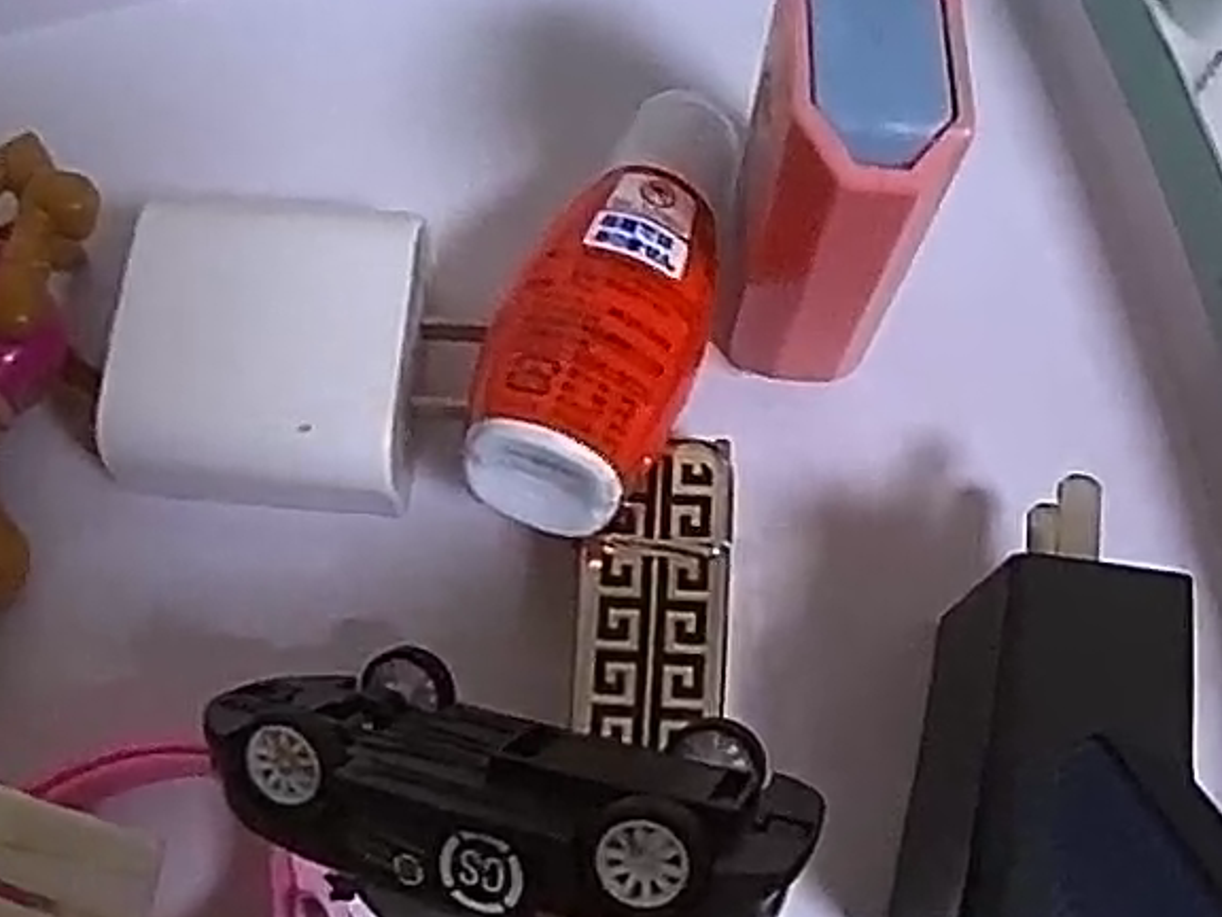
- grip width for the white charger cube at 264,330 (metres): 0.04
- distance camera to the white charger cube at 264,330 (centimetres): 18
